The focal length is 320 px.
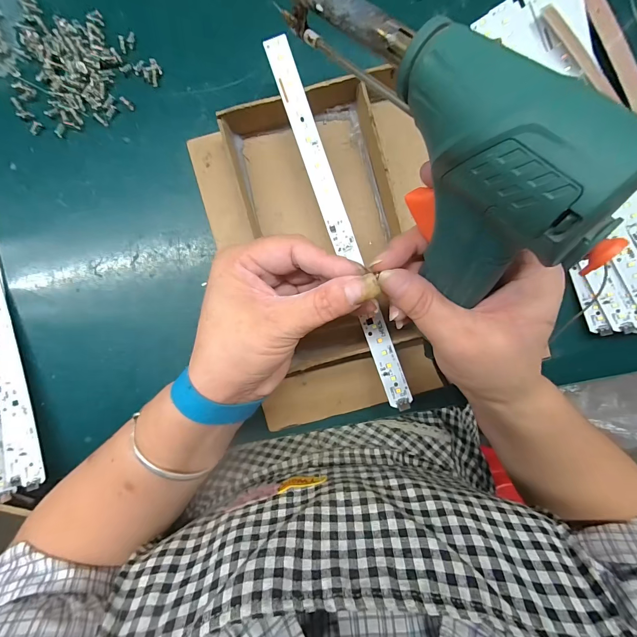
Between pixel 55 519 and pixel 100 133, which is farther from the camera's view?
pixel 100 133

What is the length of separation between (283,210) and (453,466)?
292 mm

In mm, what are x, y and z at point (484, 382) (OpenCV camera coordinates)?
(87, 33, 171)

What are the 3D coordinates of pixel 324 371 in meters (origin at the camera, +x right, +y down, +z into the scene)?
(0.006, 0.047, 0.285)

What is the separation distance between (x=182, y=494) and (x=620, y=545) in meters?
0.299

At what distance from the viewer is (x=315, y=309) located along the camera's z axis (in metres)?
0.168

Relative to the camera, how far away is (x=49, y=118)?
0.273m

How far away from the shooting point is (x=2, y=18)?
0.887ft

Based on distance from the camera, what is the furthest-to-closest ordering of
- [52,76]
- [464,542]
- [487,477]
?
[487,477] > [52,76] > [464,542]

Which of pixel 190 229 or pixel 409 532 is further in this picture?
pixel 190 229

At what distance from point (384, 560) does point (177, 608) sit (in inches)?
4.28

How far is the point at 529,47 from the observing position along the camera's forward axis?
0.271 meters

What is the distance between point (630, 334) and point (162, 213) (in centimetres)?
40.8

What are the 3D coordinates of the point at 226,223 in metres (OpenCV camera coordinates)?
(-0.077, -0.080, 0.273)

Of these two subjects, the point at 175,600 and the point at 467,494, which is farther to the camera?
the point at 467,494

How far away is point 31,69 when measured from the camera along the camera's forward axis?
271mm

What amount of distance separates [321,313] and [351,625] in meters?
0.148

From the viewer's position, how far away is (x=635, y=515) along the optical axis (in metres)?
0.244

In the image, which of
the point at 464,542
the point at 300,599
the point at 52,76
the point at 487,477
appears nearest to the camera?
the point at 300,599

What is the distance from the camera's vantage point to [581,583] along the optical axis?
168mm

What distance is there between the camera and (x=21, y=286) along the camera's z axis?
27.9 cm

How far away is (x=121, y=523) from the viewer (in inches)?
8.57

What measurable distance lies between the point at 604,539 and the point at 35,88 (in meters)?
0.552
